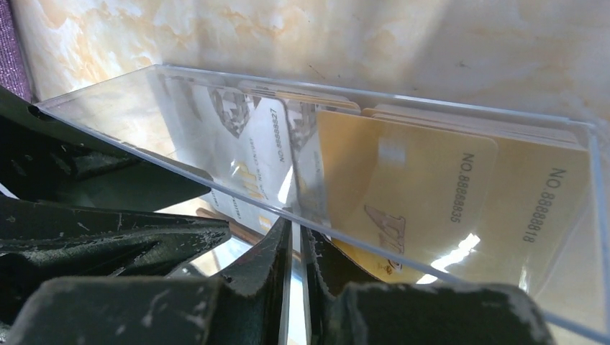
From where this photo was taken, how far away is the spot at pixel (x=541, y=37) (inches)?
2.9 inches
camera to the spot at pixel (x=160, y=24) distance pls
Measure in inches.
6.0 inches
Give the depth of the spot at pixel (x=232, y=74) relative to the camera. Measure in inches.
5.6 inches
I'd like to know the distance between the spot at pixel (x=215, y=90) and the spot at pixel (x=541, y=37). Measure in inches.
4.6 inches
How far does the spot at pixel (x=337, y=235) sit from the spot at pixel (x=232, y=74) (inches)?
3.4 inches
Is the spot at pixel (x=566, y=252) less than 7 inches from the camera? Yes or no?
Yes
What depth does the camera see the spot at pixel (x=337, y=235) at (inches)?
4.8 inches
